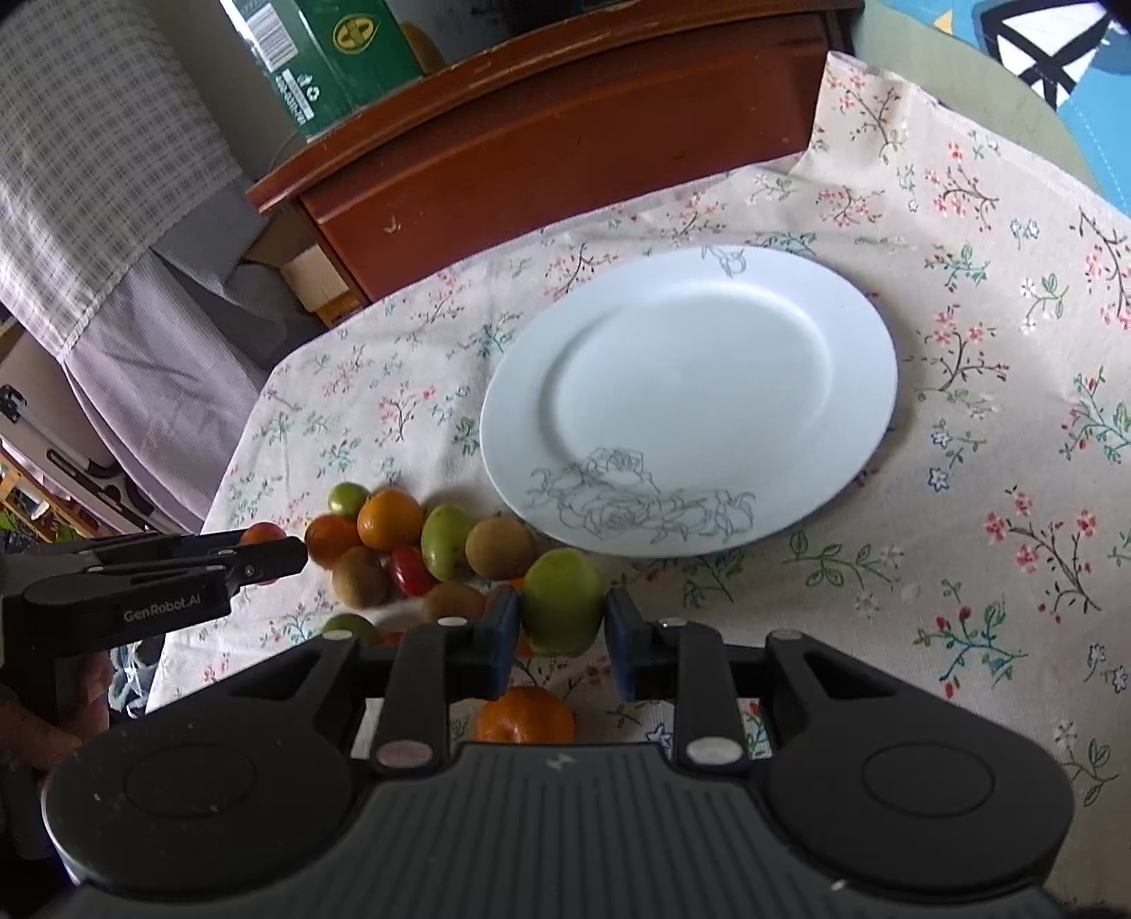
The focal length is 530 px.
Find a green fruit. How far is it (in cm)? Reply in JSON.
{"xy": [563, 588], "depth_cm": 14.0}
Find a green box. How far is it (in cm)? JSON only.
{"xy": [327, 55], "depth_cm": 25.0}
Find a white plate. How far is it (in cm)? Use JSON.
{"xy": [697, 396], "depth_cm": 23.6}
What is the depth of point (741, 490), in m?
0.19
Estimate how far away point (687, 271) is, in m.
0.29
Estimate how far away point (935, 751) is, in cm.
4.7
